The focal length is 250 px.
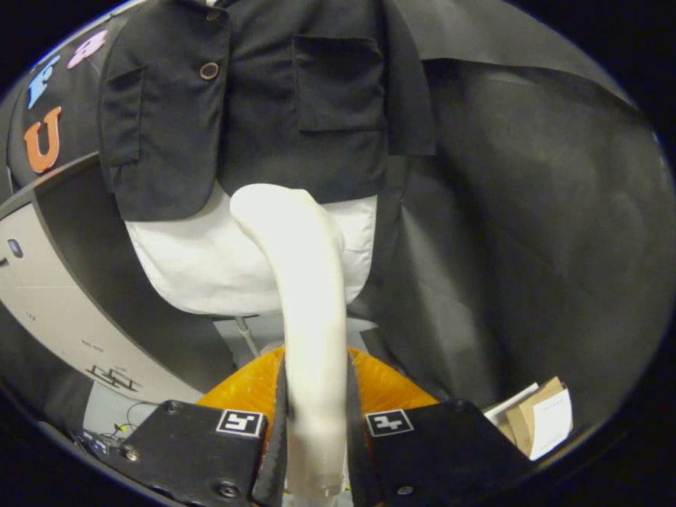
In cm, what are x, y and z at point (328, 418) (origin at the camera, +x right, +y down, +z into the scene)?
(-0.3, 8.9, 9.0)

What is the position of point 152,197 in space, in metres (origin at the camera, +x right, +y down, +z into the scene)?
(-0.224, -0.079, 0.228)

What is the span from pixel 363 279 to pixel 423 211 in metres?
0.452

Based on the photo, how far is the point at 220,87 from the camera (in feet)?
0.603

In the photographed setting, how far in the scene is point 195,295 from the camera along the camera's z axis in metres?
0.323

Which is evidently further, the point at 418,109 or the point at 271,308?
the point at 271,308

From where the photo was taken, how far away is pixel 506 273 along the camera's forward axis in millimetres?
486

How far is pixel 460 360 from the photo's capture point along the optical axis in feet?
2.319

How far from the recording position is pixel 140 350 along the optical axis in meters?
0.327

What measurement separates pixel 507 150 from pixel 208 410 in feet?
1.882

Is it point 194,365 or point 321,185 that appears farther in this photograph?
point 194,365

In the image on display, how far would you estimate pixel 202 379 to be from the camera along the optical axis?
610mm

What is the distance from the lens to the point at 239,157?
0.239m

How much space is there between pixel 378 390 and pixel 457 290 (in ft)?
2.225

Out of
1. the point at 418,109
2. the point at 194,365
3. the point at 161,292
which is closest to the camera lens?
the point at 418,109

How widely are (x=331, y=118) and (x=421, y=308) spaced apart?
83.6 centimetres

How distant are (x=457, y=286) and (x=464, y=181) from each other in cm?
35.1

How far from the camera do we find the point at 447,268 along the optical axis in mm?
692

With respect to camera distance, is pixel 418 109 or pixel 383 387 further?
pixel 418 109

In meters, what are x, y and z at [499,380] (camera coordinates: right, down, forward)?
(0.525, 0.460, 0.543)

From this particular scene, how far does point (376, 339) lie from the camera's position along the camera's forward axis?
4.162 feet

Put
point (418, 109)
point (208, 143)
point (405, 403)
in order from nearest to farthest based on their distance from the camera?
1. point (405, 403)
2. point (208, 143)
3. point (418, 109)

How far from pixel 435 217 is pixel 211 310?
2.060 ft
